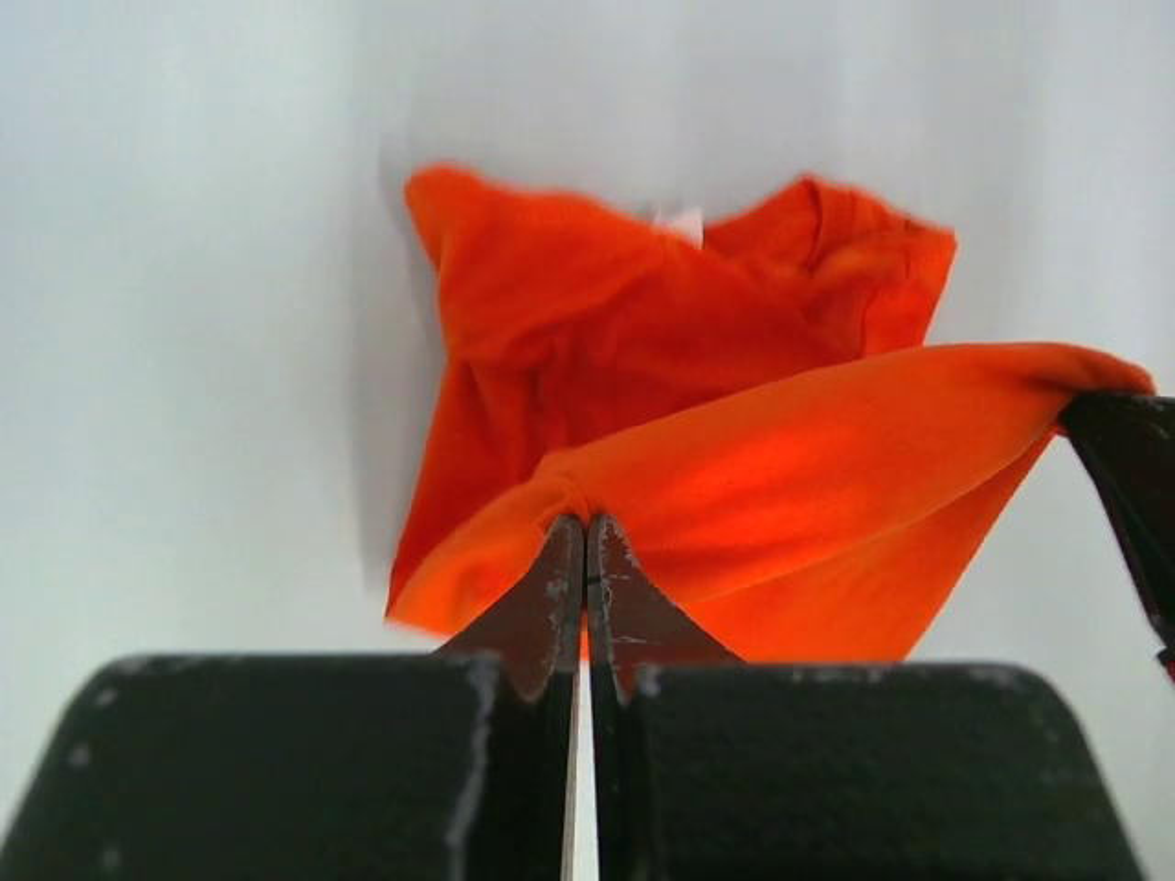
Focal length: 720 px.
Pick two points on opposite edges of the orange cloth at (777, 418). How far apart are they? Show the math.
True size ≈ 20.3 cm
Opposite edges: (439, 404), (1050, 431)
Size in pixels = √((1050 − 439)² + (431 − 404)²) = 612 px
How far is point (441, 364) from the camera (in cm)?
28.5
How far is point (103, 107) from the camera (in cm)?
25.3
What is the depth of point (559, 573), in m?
0.11
